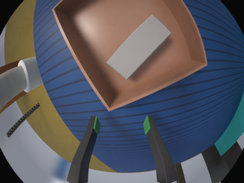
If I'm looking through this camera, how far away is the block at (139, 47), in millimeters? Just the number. 75
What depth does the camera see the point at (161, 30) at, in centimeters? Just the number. 6.4
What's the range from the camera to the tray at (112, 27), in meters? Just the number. 0.080
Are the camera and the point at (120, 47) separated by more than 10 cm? No
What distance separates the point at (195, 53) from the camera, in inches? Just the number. 2.8
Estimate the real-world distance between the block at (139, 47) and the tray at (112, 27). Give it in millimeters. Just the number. 44
